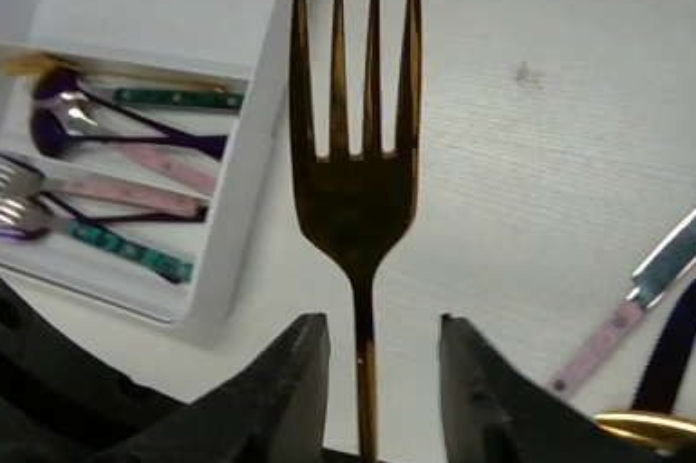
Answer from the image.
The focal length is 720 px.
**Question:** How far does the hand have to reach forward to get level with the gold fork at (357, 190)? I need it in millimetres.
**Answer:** 14 millimetres

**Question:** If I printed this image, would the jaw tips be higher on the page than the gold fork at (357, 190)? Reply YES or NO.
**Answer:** NO

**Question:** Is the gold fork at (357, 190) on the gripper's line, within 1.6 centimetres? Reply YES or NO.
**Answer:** NO

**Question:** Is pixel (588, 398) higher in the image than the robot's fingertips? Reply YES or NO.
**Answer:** NO

